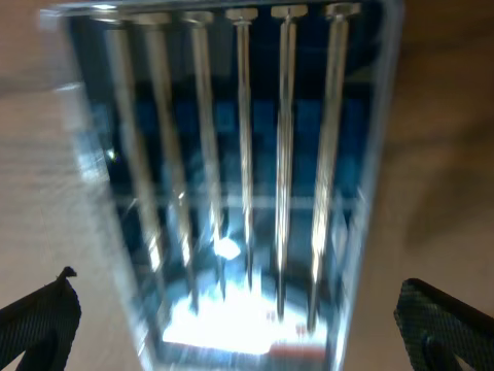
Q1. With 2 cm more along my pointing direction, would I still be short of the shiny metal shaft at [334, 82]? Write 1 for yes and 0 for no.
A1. 0

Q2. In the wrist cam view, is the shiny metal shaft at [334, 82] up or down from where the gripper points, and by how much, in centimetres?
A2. up by 6.0 cm

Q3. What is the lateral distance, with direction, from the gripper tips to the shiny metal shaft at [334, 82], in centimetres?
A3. right by 2.4 cm

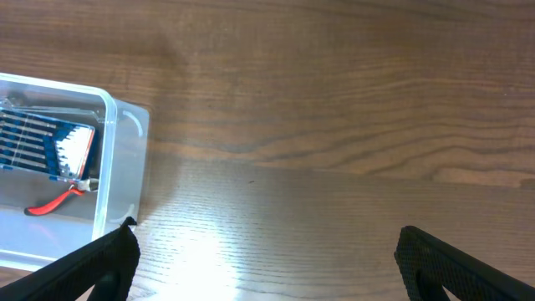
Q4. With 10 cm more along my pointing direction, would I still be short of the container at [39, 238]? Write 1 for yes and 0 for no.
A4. 1

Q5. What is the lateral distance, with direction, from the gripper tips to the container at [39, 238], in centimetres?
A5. left by 30.8 cm

